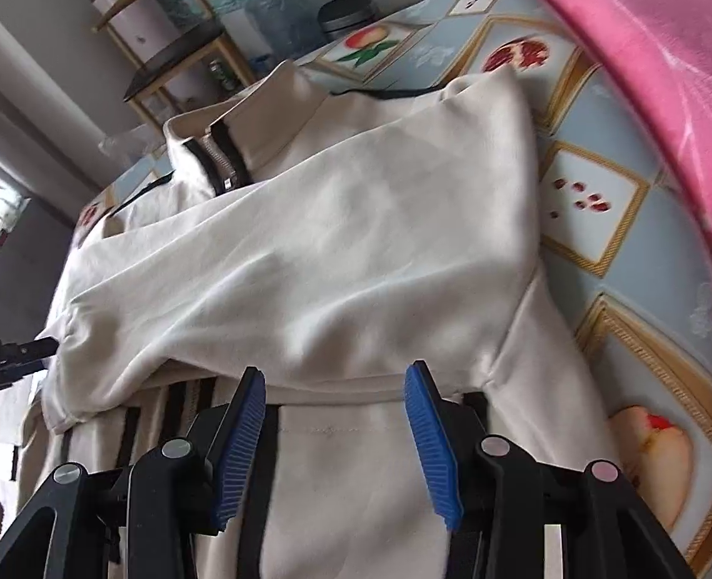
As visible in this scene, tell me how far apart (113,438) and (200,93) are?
6.044ft

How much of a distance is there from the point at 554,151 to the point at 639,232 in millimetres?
78

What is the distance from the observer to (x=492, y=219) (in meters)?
0.198

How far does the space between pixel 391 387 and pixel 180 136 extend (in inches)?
12.71

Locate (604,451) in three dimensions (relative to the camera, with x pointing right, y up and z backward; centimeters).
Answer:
(10.3, -6.7, -12.4)

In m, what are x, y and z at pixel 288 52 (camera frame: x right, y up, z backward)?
(-0.304, 1.113, -1.535)

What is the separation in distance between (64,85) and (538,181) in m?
1.828

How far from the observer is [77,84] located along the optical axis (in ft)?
3.871

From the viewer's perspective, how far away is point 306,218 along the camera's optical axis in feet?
0.829

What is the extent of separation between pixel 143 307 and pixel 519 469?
0.300 m

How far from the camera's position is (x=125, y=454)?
0.228 m

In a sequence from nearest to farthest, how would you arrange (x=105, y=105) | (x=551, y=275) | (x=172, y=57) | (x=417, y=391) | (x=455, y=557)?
(x=417, y=391), (x=455, y=557), (x=551, y=275), (x=172, y=57), (x=105, y=105)

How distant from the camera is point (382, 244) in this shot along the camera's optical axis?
220 mm

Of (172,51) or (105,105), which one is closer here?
(172,51)

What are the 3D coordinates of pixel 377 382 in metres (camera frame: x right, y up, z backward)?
(0.010, -0.044, -0.179)

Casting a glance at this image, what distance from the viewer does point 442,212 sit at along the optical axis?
0.218m

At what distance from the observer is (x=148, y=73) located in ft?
3.562

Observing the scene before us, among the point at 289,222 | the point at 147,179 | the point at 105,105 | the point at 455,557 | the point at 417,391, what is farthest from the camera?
the point at 105,105

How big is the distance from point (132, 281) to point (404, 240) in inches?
9.86

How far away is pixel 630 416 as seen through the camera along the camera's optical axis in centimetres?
13.3

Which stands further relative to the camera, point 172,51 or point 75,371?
point 172,51

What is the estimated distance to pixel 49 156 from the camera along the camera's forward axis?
1.252 m

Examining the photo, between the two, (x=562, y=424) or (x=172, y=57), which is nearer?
(x=562, y=424)
